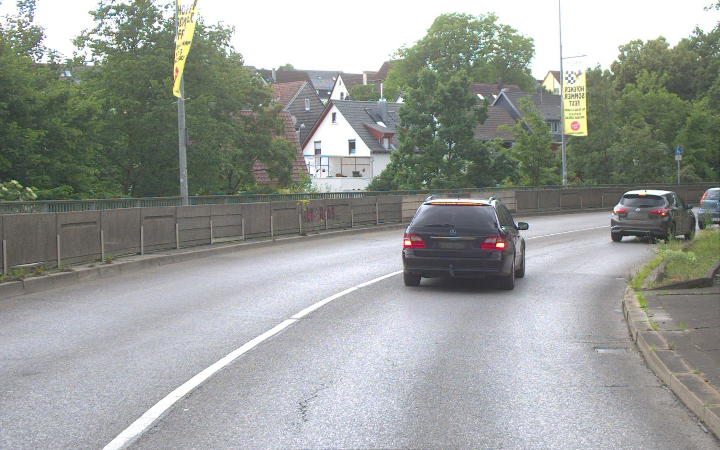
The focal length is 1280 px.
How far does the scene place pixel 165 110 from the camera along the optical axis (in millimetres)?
41501

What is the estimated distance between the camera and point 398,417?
29.9ft

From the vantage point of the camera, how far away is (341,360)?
12.2 m

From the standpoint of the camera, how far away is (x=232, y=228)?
29375 mm

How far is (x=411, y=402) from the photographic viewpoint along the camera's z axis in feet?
31.4

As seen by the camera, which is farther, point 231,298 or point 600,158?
point 600,158

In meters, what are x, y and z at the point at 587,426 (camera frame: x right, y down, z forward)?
(1.57, 1.41, 8.80)

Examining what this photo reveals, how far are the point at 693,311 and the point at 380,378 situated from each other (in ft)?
20.0

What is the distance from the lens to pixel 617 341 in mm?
13956

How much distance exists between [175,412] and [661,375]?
181 inches

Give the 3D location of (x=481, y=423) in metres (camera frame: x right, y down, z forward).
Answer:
(0.84, 1.38, 8.76)

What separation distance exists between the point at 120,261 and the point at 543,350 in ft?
34.7

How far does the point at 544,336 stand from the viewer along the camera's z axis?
14447mm

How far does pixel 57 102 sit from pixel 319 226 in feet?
25.5

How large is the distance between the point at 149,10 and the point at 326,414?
33128 mm

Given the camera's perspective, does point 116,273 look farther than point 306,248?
No

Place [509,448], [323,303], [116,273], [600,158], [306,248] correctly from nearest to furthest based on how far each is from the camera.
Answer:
[509,448]
[323,303]
[116,273]
[306,248]
[600,158]

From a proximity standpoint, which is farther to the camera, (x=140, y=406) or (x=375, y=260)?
(x=375, y=260)

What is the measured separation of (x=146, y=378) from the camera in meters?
10.5

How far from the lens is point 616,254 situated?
103ft

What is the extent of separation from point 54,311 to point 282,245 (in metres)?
15.5

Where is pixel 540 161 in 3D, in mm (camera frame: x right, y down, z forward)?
(10112, -3221, 70983)

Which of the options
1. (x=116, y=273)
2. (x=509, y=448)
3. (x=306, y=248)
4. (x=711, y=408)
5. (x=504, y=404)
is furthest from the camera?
(x=306, y=248)
